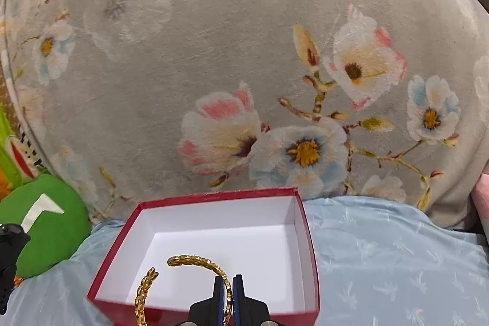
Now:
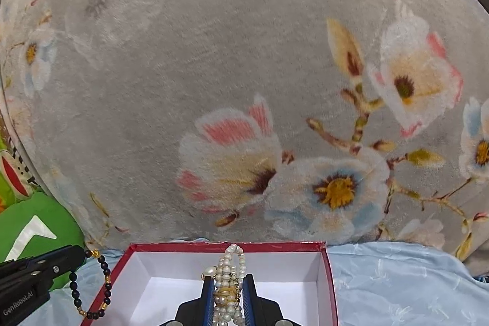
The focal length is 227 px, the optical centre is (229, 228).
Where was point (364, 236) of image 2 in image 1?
[333, 192]
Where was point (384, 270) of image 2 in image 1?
[351, 215]
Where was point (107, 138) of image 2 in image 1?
[121, 117]
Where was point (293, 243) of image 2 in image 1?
[272, 189]
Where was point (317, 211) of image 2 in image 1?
[290, 169]
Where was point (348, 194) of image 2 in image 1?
[314, 154]
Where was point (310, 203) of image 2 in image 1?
[284, 163]
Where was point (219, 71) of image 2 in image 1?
[214, 65]
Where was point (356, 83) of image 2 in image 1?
[314, 70]
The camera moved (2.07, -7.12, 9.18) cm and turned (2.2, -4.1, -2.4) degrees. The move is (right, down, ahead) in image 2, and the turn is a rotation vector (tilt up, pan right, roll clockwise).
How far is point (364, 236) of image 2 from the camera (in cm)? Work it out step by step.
In image 1: (333, 192)
Lens distortion: too large to triangulate
Estimated depth ~ 37.7 cm
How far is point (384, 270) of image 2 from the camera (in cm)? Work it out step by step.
In image 1: (351, 215)
Lens distortion: too large to triangulate
Estimated depth ~ 32.0 cm
